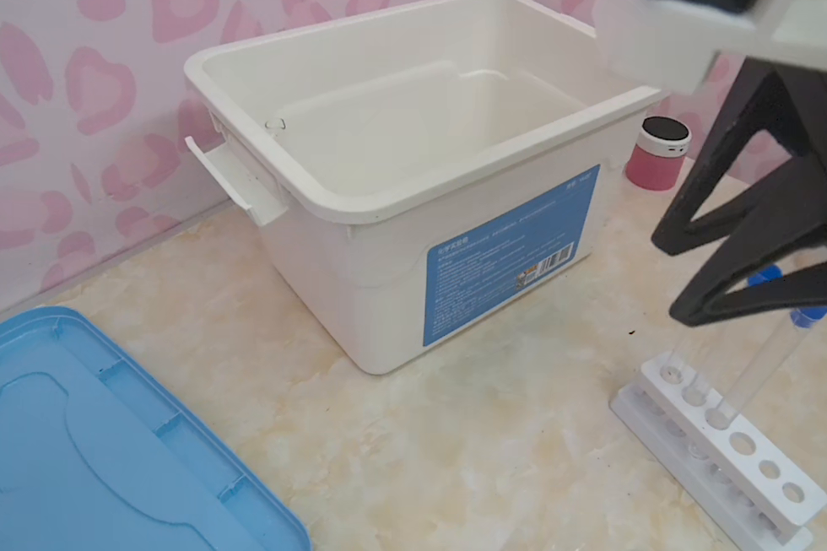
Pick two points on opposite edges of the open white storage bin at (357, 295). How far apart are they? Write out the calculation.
Physical size ≈ 26.7 cm
Edges: (363, 14), (524, 294)
Size in pixels = √((524 − 363)² + (294 − 14)²) = 323 px
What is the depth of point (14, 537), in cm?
35.1
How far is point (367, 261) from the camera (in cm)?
35.3
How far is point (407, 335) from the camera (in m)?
0.431
